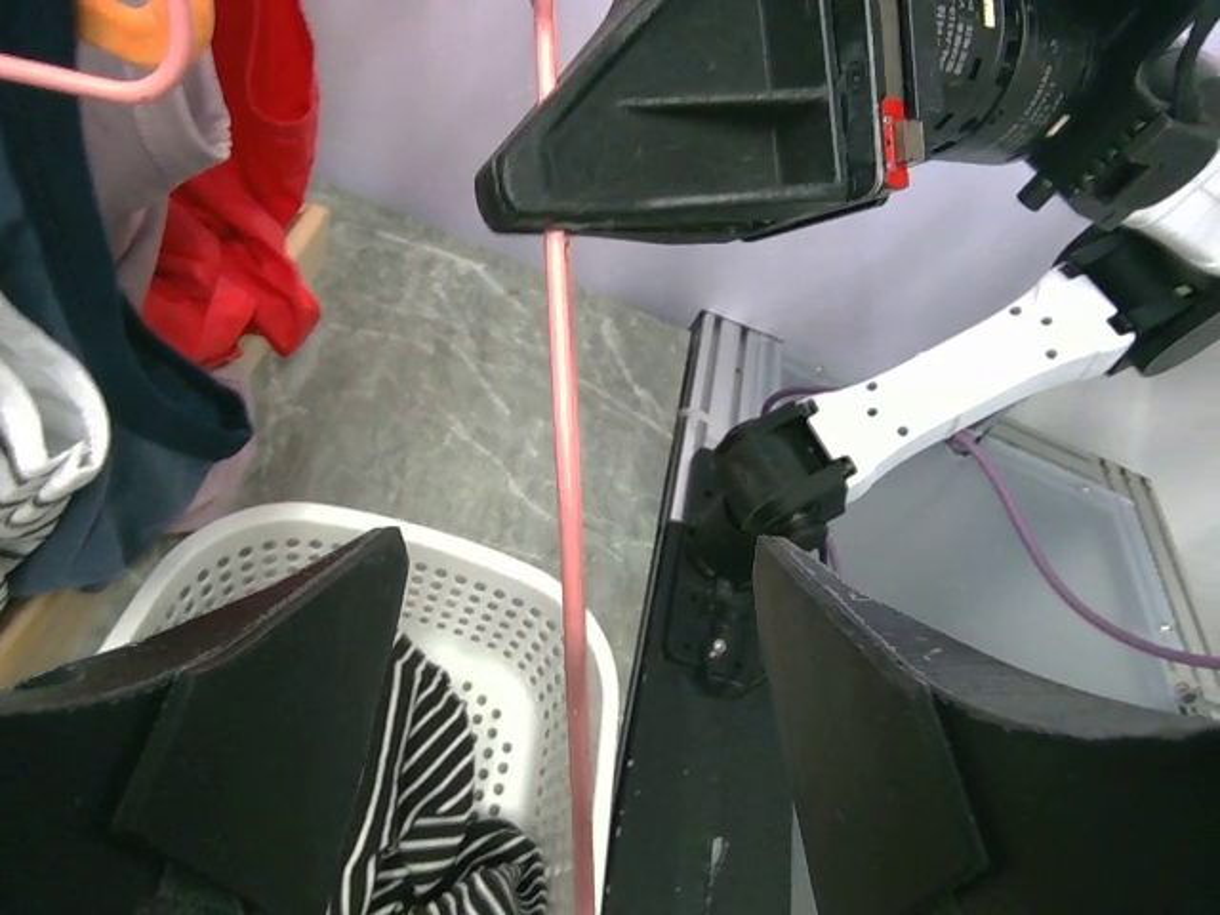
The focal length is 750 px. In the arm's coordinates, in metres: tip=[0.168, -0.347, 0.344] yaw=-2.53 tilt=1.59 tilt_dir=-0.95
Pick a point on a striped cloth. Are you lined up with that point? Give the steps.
Striped cloth: at (429, 856)
Where the gripper would land, going straight down: (415, 841)
Gap right in the image ≈ 0.008 m
Gap up in the image ≈ -0.004 m
Image right, in the arm's axes = (cos(yaw), sin(yaw)) = (cos(-2.53), sin(-2.53)) = (-0.819, -0.574)
Image up, in the arm's axes = (-sin(yaw), cos(yaw)) = (0.574, -0.819)
Move = gap right * image right + gap up * image up = 0.008 * (-0.819, -0.574) + (-0.004) * (0.574, -0.819) = (-0.009, -0.001) m
Goal = tip + move = (0.168, -0.347) + (-0.009, -0.001) = (0.159, -0.348) m
Length of the move = sqrt((-0.009)^2 + (-0.001)^2) = 0.009 m
Lined up (within 0.02 m)? 0.009 < 0.02, so yes
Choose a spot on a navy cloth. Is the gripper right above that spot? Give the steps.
Navy cloth: at (176, 420)
Where the gripper would land, going straight down: (415, 841)
Gap right in the image ≈ -0.127 m
Gap up in the image ≈ 0.113 m
Image right, in the arm's axes = (cos(yaw), sin(yaw)) = (cos(-2.53), sin(-2.53)) = (-0.819, -0.574)
Image up, in the arm's axes = (-sin(yaw), cos(yaw)) = (0.574, -0.819)
Move = gap right * image right + gap up * image up = -0.127 * (-0.819, -0.574) + 0.113 * (0.574, -0.819) = (0.169, -0.020) m
Goal = tip + move = (0.168, -0.347) + (0.169, -0.020) = (0.337, -0.367) m
Length of the move = sqrt(0.169^2 + (-0.020)^2) = 0.170 m
Lined up (within 0.02 m)? 0.170 >= 0.02, so no
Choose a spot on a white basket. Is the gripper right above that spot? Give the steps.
White basket: at (481, 610)
Where the gripper would land, going straight down: (415, 841)
Gap right in the image ≈ 0.020 m
Gap up in the image ≈ 0.136 m
Image right, in the arm's axes = (cos(yaw), sin(yaw)) = (cos(-2.53), sin(-2.53)) = (-0.819, -0.574)
Image up, in the arm's axes = (-sin(yaw), cos(yaw)) = (0.574, -0.819)
Move = gap right * image right + gap up * image up = 0.020 * (-0.819, -0.574) + 0.136 * (0.574, -0.819) = (0.062, -0.123) m
Goal = tip + move = (0.168, -0.347) + (0.062, -0.123) = (0.230, -0.470) m
Length of the move = sqrt(0.062^2 + (-0.123)^2) = 0.138 m
Lined up (within 0.02 m)? 0.138 >= 0.02, so no
